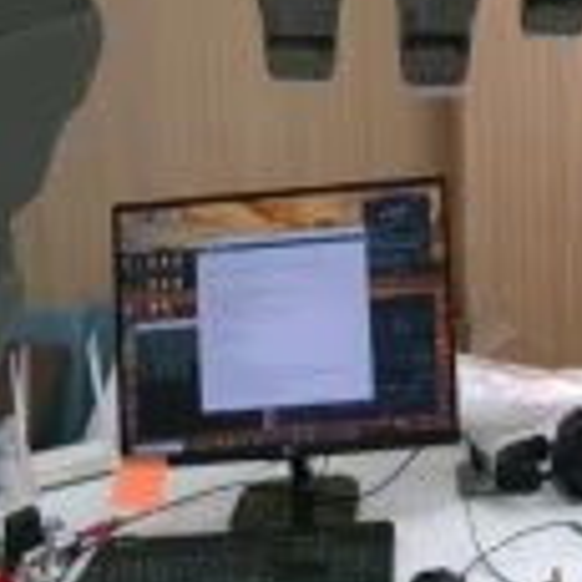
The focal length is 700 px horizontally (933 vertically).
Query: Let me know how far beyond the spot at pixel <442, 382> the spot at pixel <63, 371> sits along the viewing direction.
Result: About 1.39 m.
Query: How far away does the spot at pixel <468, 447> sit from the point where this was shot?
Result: About 1.18 m.
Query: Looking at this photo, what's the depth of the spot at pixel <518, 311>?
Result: About 2.61 m.
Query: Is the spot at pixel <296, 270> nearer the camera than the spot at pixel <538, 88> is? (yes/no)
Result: Yes.
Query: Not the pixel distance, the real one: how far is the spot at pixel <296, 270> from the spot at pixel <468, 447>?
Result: About 0.38 m.
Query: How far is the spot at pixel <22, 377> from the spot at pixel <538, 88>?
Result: About 1.98 m.
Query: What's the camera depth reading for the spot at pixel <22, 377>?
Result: About 1.40 m.
